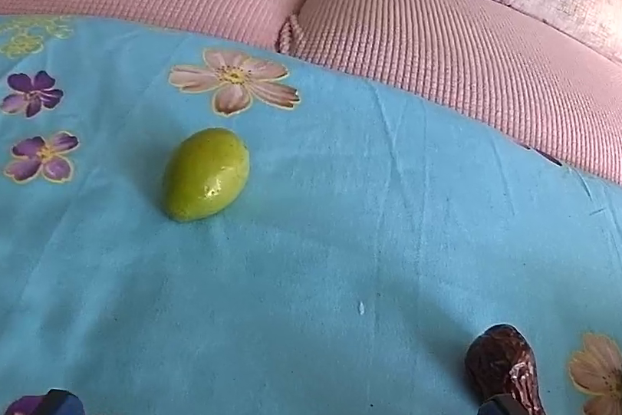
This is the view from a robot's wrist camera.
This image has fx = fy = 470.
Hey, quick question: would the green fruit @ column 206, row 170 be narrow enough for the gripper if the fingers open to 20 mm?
no

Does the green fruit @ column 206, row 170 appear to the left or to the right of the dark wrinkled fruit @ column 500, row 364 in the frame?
left

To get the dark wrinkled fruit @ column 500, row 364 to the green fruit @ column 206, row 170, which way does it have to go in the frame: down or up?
up

